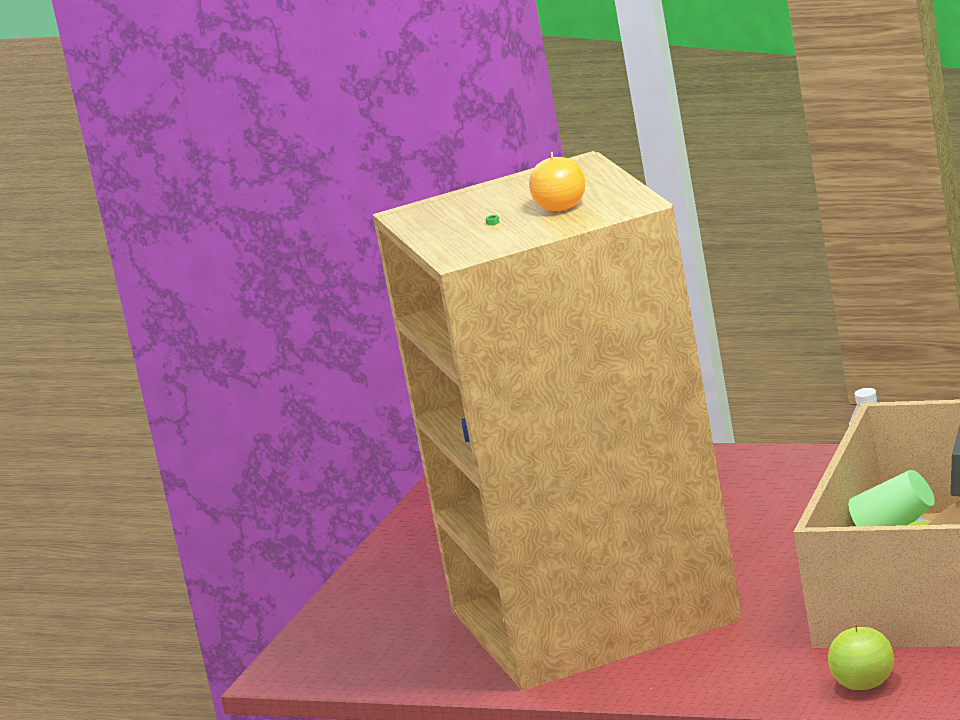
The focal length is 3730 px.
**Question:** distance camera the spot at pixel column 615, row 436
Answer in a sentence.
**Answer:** It's about 4.85 metres away.

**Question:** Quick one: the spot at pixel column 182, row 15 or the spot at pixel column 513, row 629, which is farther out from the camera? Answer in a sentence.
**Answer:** The spot at pixel column 182, row 15 is more distant.

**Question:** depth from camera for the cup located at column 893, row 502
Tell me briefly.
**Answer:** Depth: 4.99 metres.

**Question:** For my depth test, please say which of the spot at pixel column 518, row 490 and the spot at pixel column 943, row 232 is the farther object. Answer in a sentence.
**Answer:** It's the spot at pixel column 943, row 232.

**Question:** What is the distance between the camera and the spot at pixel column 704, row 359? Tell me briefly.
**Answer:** Looks like 6.96 metres.

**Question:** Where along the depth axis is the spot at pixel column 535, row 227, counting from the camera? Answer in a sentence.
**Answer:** It's 4.80 metres away.

